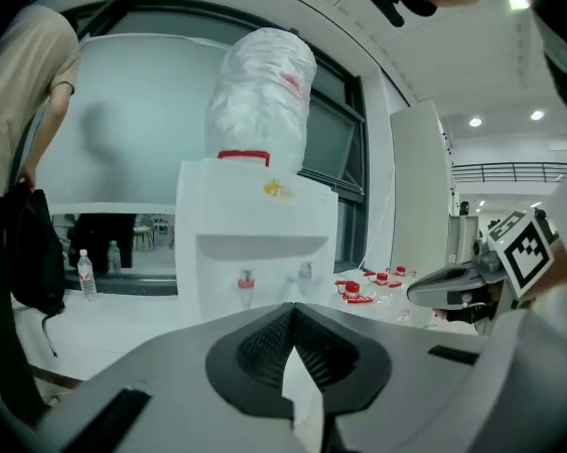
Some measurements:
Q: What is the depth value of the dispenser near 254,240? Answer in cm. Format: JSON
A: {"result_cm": 22.7}
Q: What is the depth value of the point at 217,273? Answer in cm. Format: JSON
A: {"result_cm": 22.4}
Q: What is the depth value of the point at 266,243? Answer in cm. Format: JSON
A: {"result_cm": 26.8}
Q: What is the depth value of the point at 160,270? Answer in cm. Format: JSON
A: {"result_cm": 75.0}
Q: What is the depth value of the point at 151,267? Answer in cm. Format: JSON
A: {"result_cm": 73.6}
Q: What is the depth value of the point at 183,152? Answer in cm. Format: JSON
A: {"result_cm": 69.2}
